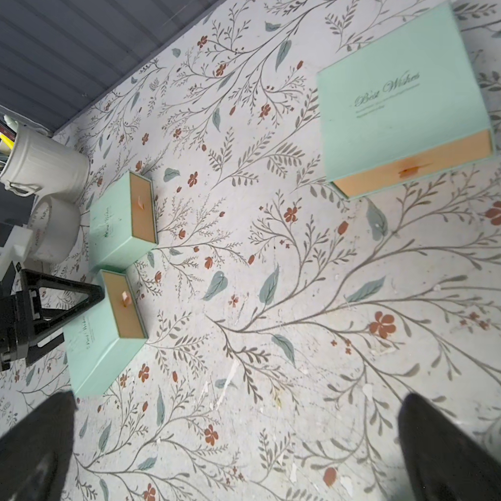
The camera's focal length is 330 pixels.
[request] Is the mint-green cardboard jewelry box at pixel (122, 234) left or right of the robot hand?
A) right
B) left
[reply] B)
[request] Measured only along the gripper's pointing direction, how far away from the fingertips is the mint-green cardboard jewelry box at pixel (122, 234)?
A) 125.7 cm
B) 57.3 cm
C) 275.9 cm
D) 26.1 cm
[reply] D)
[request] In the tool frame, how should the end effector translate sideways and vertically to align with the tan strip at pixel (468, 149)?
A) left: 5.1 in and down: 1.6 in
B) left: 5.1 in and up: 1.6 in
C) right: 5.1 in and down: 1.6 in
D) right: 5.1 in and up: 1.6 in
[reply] D)
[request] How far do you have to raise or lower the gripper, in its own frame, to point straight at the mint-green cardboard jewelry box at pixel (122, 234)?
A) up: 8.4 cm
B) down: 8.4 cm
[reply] B)
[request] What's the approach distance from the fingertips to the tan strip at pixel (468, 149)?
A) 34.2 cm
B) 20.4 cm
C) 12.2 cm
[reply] C)
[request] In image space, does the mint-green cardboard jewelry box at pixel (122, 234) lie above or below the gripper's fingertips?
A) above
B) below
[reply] A)
